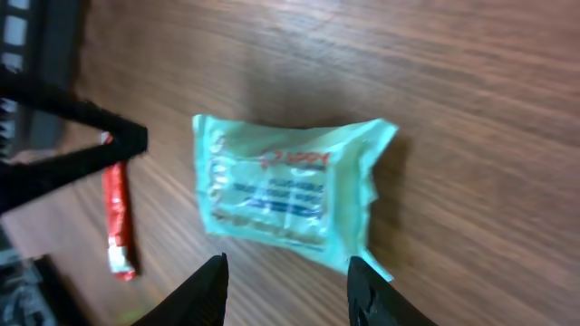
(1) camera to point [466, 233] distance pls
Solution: The camera is 13.3 centimetres from point [466, 233].
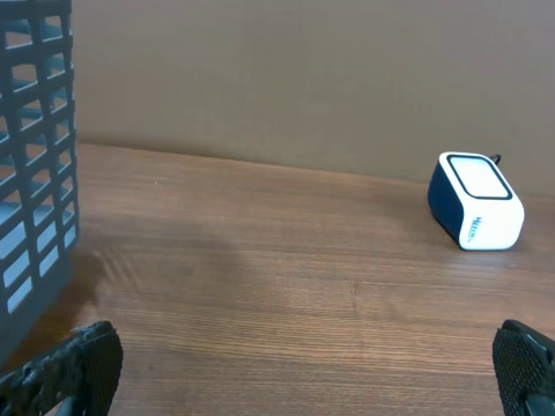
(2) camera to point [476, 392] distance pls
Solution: The camera is 28.2 centimetres from point [476, 392].
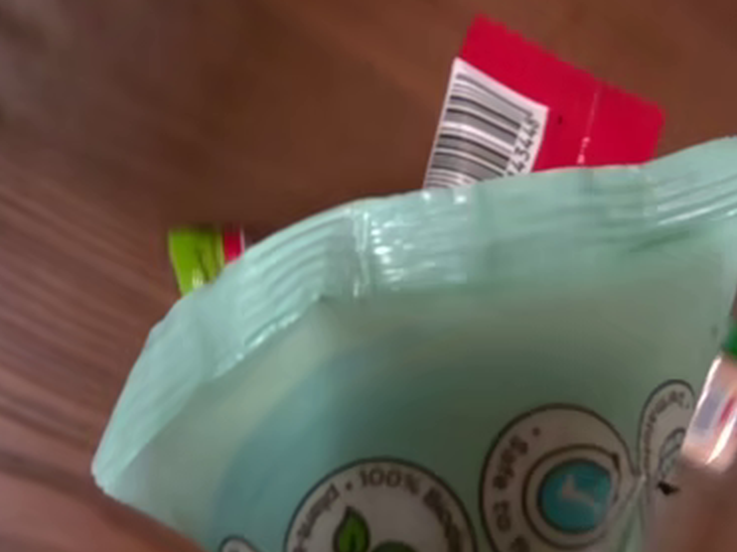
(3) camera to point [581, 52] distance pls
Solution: The camera is 38.4 centimetres from point [581, 52].
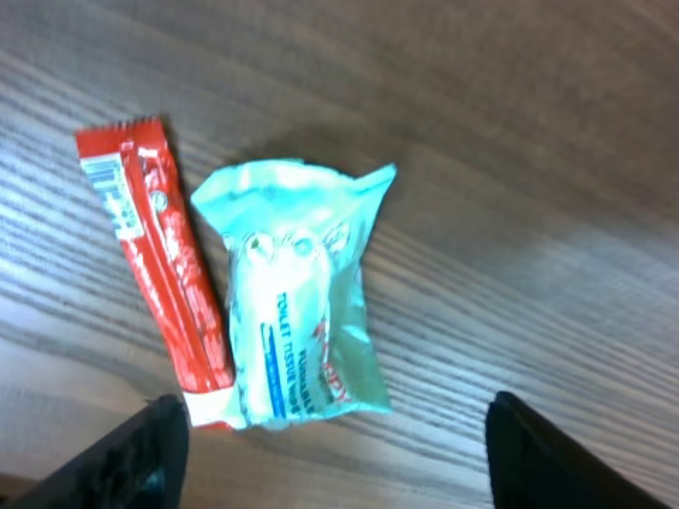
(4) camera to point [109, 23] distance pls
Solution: The camera is 15.7 centimetres from point [109, 23].
